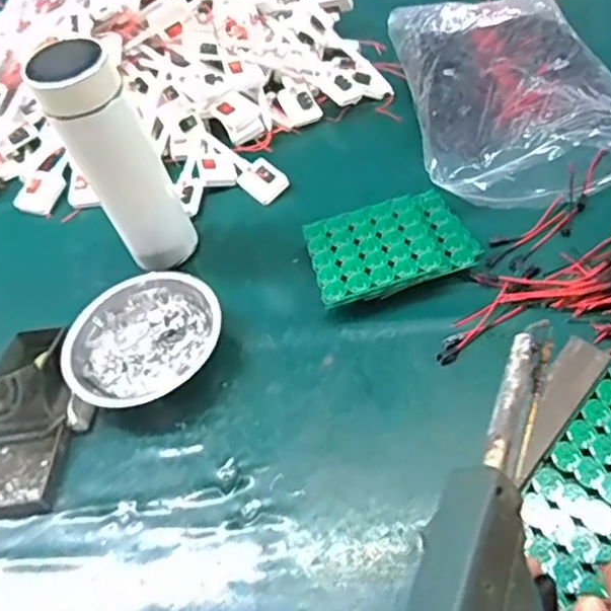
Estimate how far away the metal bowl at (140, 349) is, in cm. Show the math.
Endpoints: (64, 339), (219, 339)
Actual size ≈ 13.4 cm
Size in pixels = 219 - 64 = 155 px
Focal length ≈ 640 px
Distance = focal length * actual size / size in pixels = 640 * 13.4 / 155 = 55.3 cm
